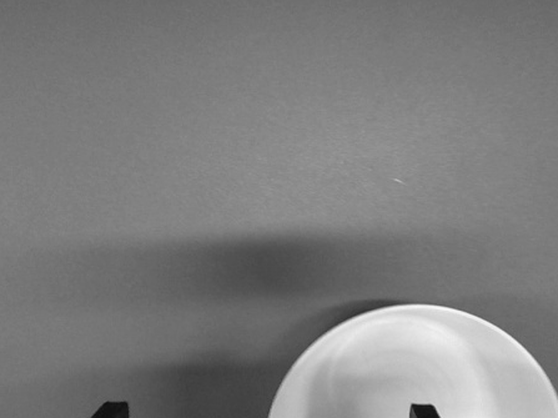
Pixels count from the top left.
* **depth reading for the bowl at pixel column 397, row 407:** 8.9 inches.
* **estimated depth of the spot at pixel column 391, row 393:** 8.9 inches.
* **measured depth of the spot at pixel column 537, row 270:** 8.8 inches.
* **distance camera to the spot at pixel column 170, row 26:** 9.4 inches.
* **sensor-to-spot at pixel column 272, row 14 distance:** 9.2 inches.
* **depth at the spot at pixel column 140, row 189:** 9.4 inches.
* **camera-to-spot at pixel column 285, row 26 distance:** 9.2 inches.
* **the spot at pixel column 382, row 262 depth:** 9.0 inches.
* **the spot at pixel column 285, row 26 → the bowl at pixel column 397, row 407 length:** 7.5 inches.
